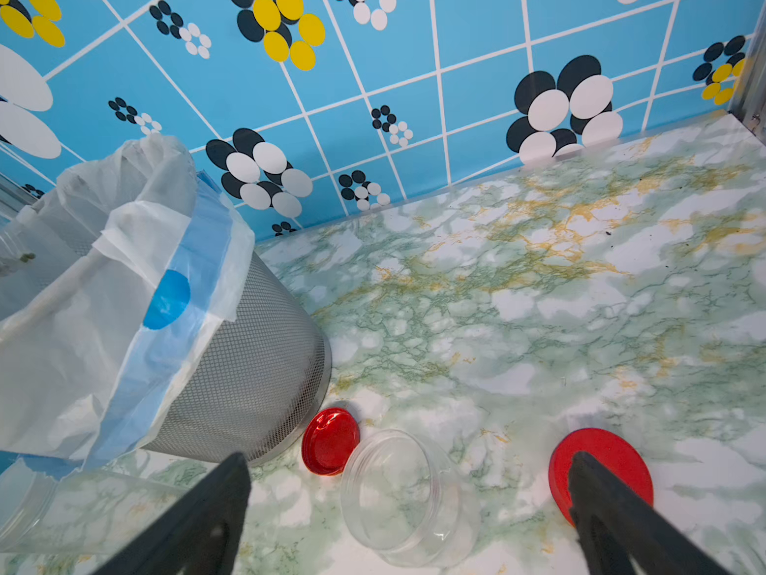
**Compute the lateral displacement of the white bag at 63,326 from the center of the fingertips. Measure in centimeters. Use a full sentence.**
With respect to the gripper tips, the lateral displacement of the white bag at 63,326 is 19.1 cm left.

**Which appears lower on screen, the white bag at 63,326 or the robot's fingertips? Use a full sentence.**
The robot's fingertips are lower in the camera image.

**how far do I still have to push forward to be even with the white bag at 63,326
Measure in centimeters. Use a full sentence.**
Moving straight along its axis, the tool tip reaches the level of the white bag at 63,326 after 9.1 cm.

